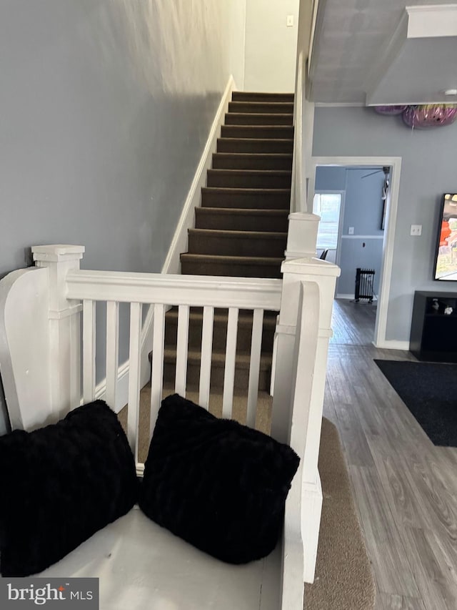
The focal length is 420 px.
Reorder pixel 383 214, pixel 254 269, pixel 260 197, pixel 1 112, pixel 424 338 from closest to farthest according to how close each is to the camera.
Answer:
pixel 1 112 < pixel 254 269 < pixel 260 197 < pixel 424 338 < pixel 383 214

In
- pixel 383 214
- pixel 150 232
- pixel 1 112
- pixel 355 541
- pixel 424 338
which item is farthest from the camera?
pixel 383 214

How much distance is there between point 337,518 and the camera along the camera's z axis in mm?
1710

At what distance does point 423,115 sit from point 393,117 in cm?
32

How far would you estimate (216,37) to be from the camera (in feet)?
12.8

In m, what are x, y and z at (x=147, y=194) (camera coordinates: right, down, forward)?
(-0.42, -0.57, 2.21)

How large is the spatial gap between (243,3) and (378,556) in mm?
6309

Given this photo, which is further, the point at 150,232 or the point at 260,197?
the point at 260,197

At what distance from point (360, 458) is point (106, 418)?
1638 millimetres

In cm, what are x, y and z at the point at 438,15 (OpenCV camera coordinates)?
(115, -159, 233)

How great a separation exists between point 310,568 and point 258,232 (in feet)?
7.31

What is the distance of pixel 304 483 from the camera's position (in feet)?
3.82

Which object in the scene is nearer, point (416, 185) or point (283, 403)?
point (283, 403)

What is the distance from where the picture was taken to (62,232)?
4.51 feet

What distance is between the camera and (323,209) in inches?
326

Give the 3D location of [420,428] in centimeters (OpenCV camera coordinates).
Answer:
(123, 78, 271)

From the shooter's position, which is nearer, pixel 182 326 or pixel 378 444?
pixel 182 326

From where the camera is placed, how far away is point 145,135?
83.4 inches

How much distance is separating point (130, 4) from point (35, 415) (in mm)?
1724

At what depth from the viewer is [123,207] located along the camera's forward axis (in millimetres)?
1904

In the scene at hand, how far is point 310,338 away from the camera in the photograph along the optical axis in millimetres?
913

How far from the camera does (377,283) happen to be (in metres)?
8.18

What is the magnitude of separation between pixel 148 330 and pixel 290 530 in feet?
5.05
